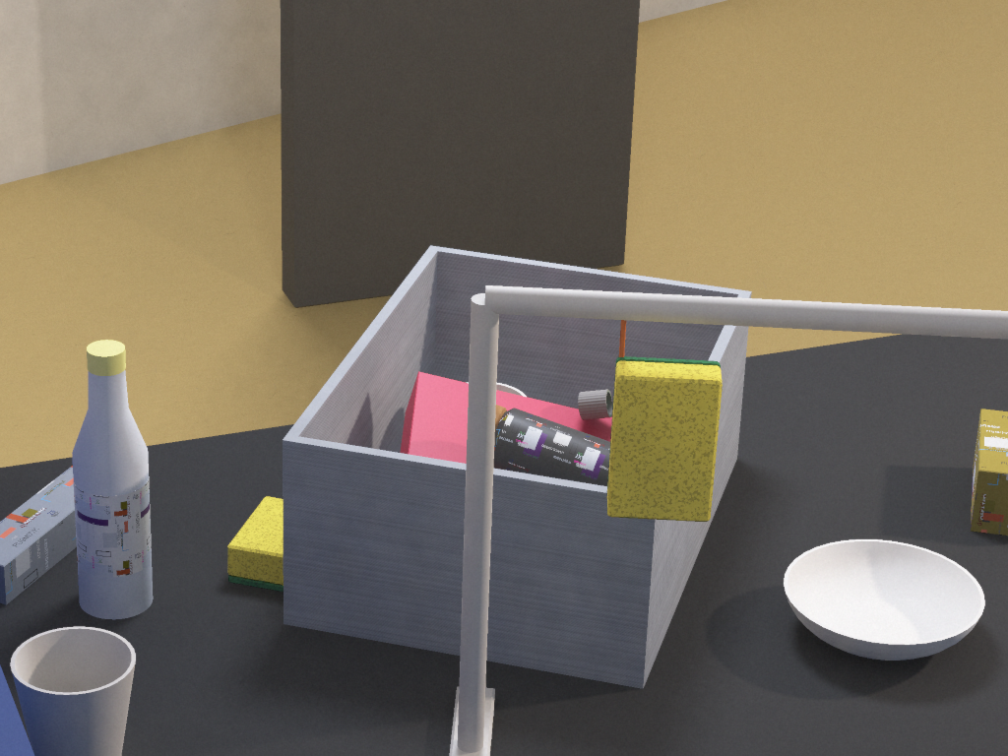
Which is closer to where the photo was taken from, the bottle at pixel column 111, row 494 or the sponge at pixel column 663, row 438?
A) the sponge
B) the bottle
A
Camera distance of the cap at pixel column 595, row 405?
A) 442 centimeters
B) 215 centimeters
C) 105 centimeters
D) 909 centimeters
B
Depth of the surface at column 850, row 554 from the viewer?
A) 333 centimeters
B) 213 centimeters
B
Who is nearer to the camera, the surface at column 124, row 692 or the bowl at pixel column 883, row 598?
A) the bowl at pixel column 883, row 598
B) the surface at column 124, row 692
B
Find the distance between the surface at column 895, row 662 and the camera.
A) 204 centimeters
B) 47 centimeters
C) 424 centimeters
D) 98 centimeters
A
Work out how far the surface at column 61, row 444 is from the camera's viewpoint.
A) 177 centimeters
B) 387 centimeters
B
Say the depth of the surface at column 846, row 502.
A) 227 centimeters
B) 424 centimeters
A
